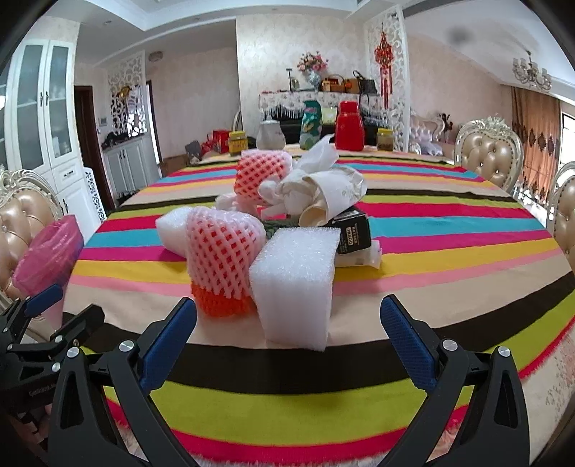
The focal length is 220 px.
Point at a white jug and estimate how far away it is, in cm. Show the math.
Location: (270, 137)
Opposite edges: (257, 135), (284, 135)
Size in the image = 284 − 257 = 27 px
Actual size ≈ 11.1 cm
Depth = focal length × actual size / size in the image = 220 × 11.1 / 27 = 90.4 cm
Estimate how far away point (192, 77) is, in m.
2.96
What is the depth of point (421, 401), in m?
0.11
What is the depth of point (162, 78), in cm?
284.8
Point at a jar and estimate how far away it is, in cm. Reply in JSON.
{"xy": [238, 140], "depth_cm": 90.1}
